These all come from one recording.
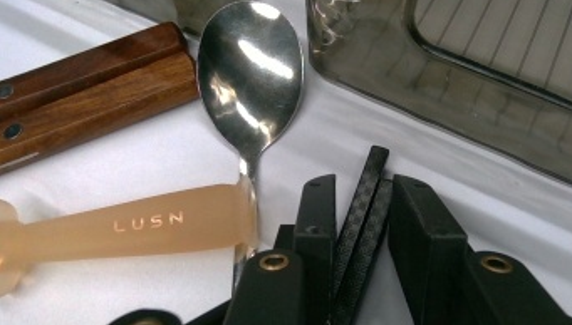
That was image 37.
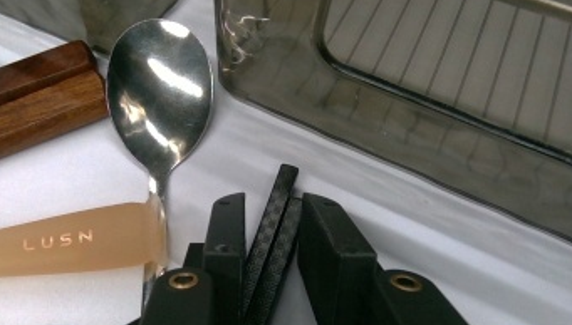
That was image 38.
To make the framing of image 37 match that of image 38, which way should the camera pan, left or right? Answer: right
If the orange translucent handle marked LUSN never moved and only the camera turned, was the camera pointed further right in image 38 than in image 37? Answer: yes
